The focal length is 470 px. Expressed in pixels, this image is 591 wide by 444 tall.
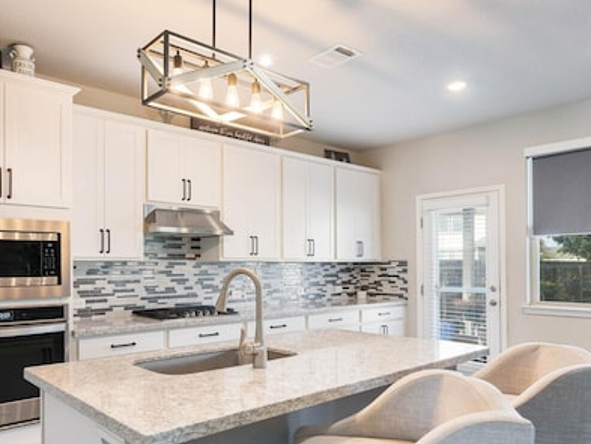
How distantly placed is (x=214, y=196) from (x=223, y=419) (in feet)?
9.65

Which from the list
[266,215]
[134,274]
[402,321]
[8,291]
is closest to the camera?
[8,291]

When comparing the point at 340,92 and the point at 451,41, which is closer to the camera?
the point at 451,41

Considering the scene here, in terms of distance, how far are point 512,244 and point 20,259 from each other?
413cm

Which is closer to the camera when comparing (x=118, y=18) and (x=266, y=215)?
(x=118, y=18)

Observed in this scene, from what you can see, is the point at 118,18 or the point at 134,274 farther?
the point at 134,274

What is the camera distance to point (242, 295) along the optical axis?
14.7 ft

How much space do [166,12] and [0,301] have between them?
71.5 inches

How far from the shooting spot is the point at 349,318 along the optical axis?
469 cm

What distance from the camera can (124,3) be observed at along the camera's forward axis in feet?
7.97

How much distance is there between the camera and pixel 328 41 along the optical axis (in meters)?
3.00

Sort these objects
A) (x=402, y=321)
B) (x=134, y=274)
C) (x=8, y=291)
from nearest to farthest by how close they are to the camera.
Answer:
1. (x=8, y=291)
2. (x=134, y=274)
3. (x=402, y=321)

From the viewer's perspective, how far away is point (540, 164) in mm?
4579

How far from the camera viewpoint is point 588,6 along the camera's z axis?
277cm

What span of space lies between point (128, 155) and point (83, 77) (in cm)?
65

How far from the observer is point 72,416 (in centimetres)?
135

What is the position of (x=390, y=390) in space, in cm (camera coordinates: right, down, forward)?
(30, 54, 154)

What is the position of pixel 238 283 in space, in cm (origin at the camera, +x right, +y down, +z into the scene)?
(-55, 59, 444)

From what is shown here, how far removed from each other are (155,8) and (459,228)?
3666 millimetres

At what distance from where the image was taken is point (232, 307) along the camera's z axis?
419 cm

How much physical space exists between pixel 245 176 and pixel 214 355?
239 centimetres

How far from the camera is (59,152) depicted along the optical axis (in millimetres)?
2782

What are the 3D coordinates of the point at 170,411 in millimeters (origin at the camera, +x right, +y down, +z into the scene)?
(-307, 466, 1103)
